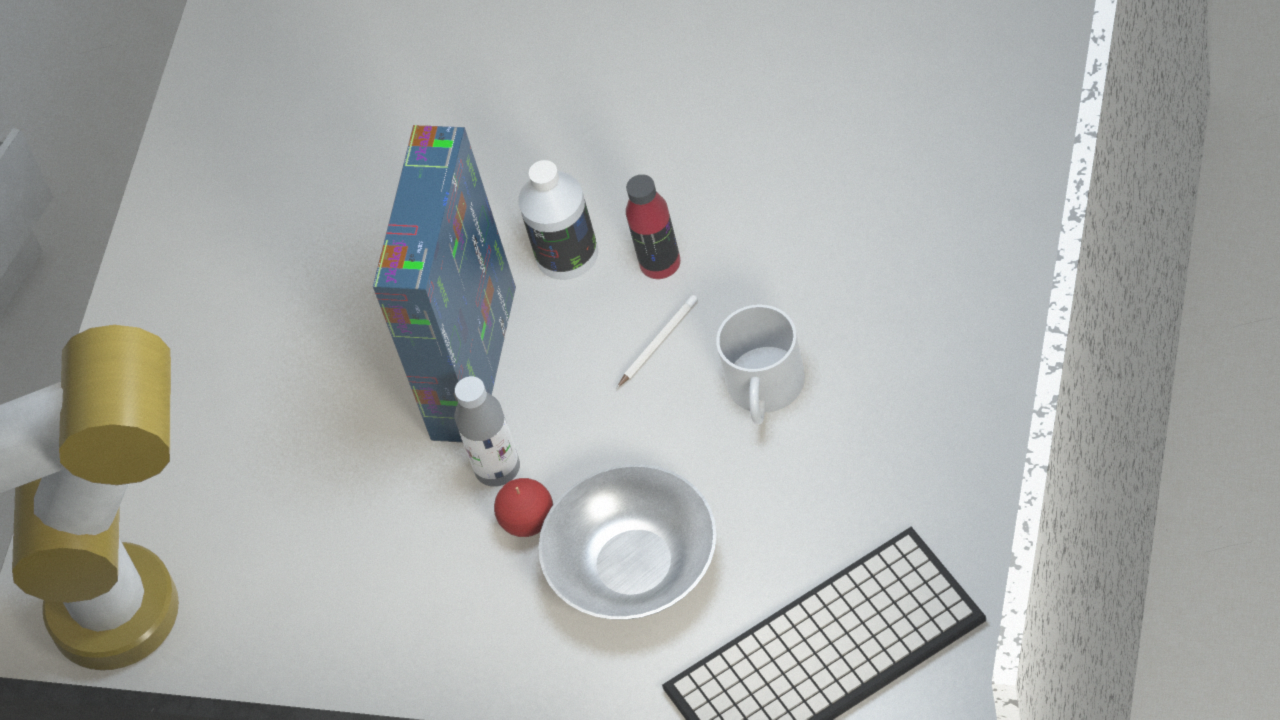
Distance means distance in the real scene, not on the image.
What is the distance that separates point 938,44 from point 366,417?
29.96 inches

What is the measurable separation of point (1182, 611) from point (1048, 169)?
66.8 centimetres

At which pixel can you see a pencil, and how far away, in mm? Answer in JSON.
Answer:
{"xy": [658, 339], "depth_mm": 3728}

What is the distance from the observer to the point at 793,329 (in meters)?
3.62

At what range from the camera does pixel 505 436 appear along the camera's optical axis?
142.29 inches

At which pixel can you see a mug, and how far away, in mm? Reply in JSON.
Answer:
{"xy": [760, 359], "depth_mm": 3699}

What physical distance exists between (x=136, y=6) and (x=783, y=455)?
5.535ft

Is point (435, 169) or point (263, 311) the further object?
point (263, 311)

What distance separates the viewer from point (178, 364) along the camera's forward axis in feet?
12.53

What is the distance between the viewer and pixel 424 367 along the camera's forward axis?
3.59 metres

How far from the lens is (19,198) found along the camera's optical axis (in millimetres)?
4503

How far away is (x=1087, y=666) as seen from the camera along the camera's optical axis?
3581mm

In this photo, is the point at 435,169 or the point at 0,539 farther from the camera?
the point at 0,539

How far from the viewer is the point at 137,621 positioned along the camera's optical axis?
11.816 ft

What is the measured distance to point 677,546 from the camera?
11.768 ft

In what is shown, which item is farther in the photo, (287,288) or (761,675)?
(287,288)

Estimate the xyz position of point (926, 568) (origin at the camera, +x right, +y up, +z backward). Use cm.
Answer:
(28.6, -20.8, -351.4)

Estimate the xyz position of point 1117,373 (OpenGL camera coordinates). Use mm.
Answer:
(496, -14, -3662)

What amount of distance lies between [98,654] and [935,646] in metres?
0.85
